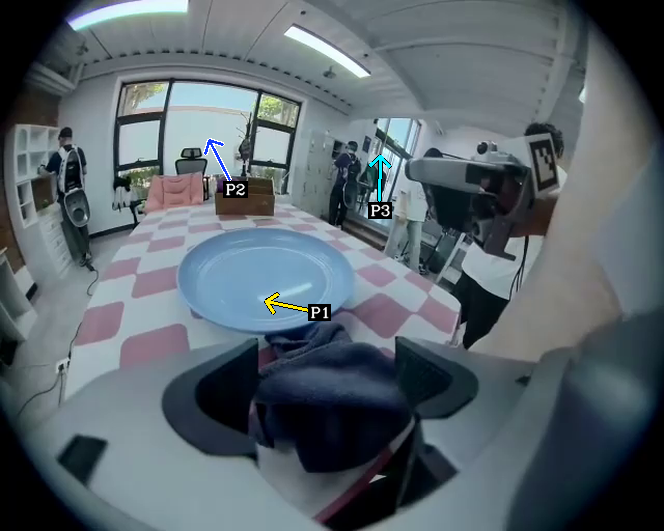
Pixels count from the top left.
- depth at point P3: 4.31 m
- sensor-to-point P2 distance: 1.95 m
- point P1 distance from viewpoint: 0.19 m
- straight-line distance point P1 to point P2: 3.58 m
